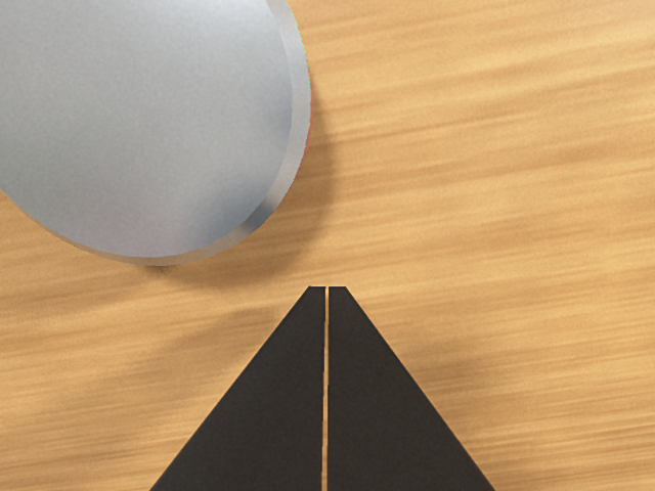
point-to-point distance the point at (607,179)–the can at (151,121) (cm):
14.3
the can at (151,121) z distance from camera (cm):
8.2
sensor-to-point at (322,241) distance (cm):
12.9
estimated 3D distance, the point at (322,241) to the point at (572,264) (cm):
9.3
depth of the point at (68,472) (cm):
16.3
